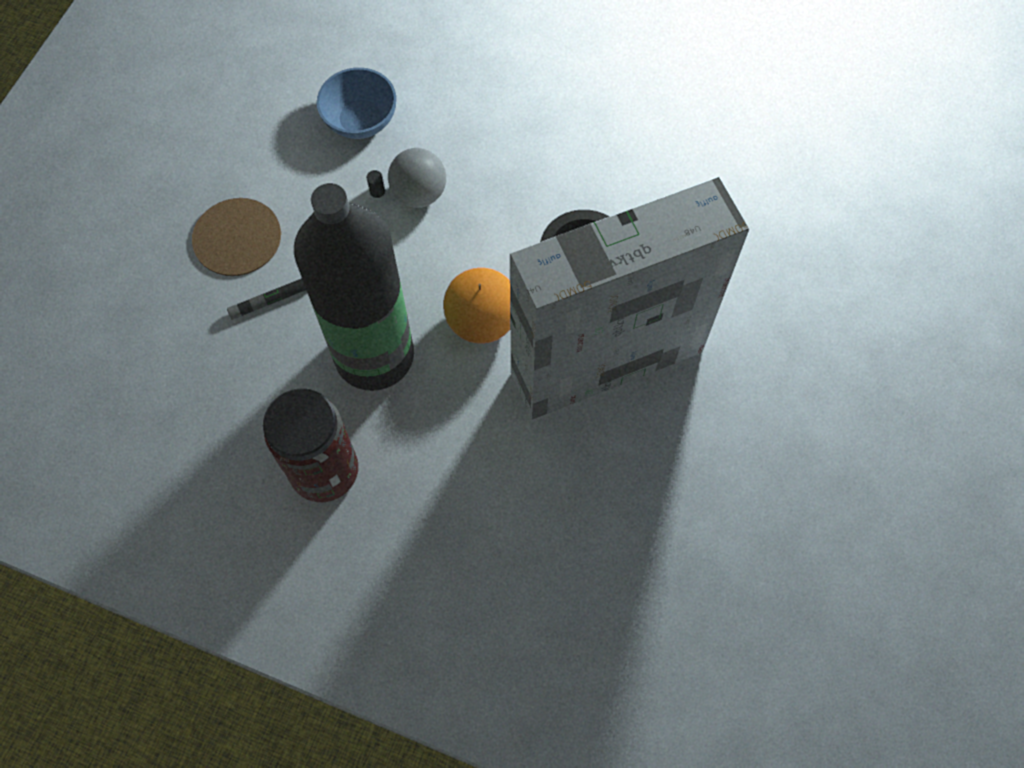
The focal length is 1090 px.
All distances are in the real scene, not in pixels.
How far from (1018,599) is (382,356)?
678mm

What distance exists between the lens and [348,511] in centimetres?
111.9

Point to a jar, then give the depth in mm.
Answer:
[310,445], 994 mm

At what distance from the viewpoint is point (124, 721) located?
177.7cm

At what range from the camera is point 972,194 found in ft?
4.144

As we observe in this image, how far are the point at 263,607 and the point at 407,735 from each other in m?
0.191

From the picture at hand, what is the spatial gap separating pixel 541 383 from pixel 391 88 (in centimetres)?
43.8

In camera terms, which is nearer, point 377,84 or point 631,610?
point 631,610

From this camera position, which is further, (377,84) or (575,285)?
(377,84)

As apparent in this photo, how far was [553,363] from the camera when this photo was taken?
3.409 ft

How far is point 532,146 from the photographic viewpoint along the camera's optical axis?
4.235ft

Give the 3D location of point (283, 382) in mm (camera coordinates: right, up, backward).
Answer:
(-246, 2, -1175)

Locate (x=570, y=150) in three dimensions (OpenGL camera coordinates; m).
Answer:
(0.069, 0.276, -1.288)

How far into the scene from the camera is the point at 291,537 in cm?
110.9

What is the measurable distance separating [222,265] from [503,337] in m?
0.328

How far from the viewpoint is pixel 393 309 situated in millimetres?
1039

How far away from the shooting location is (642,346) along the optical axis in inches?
43.09

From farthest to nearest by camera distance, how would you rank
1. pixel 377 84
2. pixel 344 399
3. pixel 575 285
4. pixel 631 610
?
pixel 377 84 → pixel 344 399 → pixel 631 610 → pixel 575 285

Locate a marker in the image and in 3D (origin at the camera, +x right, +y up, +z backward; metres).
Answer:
(266,299), at (-0.270, 0.093, -1.199)
